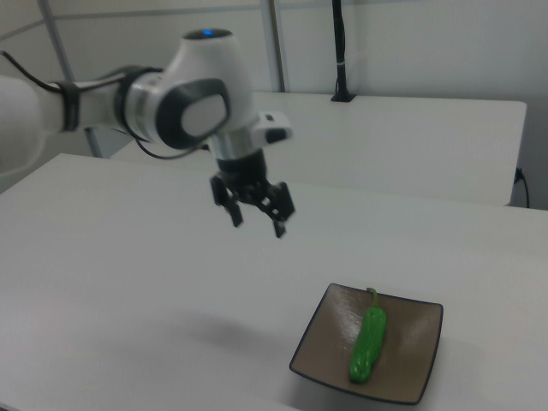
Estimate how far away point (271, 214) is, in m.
0.837
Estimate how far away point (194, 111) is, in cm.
65.9
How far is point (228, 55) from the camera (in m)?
0.688
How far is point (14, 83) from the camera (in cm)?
52.7
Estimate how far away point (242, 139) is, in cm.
75.2
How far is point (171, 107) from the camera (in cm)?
64.5
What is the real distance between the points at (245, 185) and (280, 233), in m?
0.113
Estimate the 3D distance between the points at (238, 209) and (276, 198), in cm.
12.3
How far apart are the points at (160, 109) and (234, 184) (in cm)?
19.7
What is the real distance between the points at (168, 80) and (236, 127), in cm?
12.5
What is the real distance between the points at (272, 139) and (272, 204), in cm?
11.9
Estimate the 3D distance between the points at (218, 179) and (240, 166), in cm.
10.0
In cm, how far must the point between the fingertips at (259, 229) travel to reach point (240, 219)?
4.4
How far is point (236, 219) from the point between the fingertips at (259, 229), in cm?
4.6
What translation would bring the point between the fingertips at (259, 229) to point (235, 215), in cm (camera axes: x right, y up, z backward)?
-4.2, 2.5, -0.7
